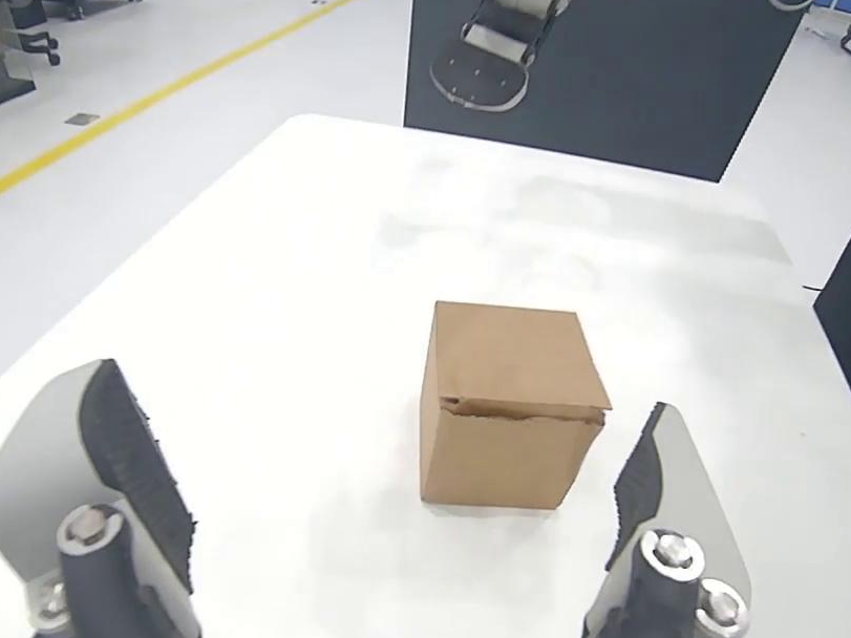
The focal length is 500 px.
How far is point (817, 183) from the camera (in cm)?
227.7
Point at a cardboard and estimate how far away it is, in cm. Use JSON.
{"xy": [513, 404], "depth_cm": 23.2}
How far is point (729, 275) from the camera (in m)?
0.461
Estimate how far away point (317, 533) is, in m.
0.276
